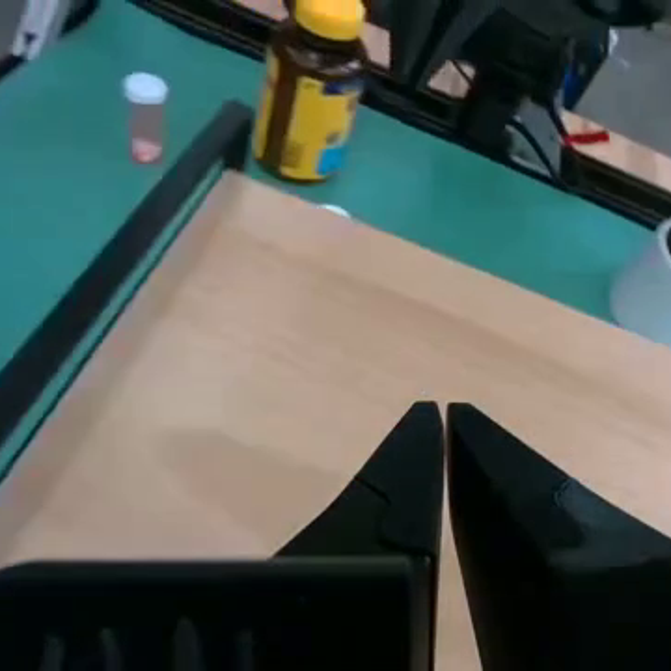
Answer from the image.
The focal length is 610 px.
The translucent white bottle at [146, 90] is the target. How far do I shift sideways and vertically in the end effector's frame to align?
17.8 centimetres to the left, 6.4 centimetres up.

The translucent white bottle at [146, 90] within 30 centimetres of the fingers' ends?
Nope.

